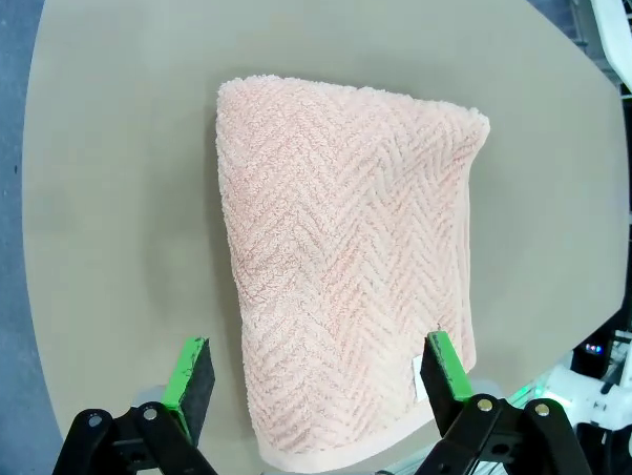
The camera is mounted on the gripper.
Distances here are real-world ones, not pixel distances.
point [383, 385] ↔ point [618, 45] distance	131.6 cm
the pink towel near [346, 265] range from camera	23.2 cm
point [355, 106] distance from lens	21.7 cm
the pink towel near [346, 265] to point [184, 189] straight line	11.3 cm
